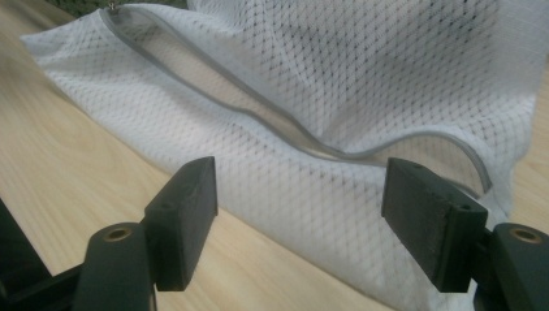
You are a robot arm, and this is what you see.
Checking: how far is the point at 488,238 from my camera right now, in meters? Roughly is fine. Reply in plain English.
Measured from the camera, the point at 488,238 is 0.07 m away.
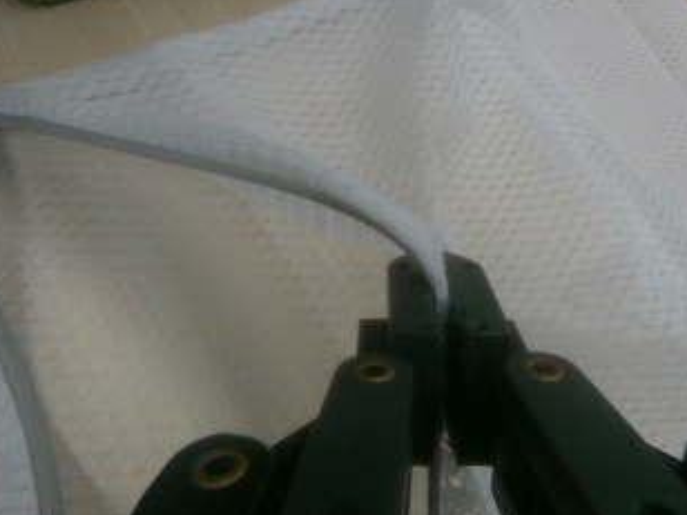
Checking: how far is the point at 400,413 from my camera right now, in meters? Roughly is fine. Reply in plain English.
Measured from the camera, the point at 400,413 is 0.06 m away.
